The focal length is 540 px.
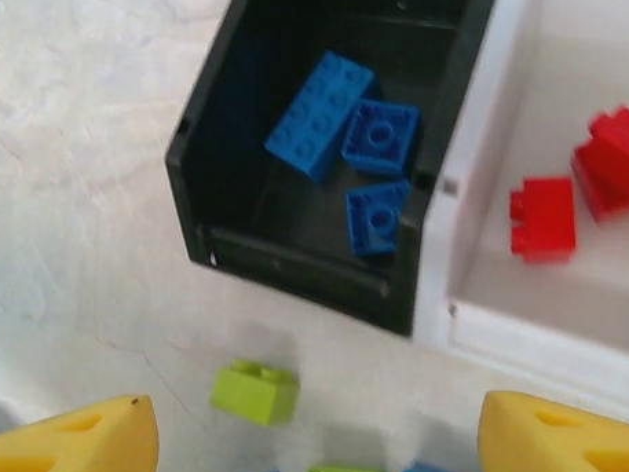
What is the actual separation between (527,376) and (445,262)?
5.9 cm

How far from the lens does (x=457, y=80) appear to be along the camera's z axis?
8.09 inches

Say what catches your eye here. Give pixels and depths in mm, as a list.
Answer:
- black rectangular plastic bin (218, 120): 255 mm
- white bin (479, 146): 198 mm

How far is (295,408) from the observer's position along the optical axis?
10.87 inches

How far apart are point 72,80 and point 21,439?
1.215 ft

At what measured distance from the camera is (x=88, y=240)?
347mm

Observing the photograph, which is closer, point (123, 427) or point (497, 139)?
point (123, 427)

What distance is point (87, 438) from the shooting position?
2.92 inches

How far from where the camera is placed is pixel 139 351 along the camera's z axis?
1.031 ft

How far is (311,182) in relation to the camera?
0.300 meters

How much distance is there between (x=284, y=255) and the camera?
0.815ft

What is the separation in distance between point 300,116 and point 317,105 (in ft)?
0.035

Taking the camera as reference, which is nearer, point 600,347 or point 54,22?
point 600,347

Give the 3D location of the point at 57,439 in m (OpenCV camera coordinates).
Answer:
(-0.035, 0.028, 0.074)

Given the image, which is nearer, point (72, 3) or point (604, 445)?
point (604, 445)

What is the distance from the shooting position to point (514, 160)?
267 millimetres

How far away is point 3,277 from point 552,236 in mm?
341

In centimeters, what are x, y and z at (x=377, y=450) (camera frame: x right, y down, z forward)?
(3.0, 10.1, 25.8)
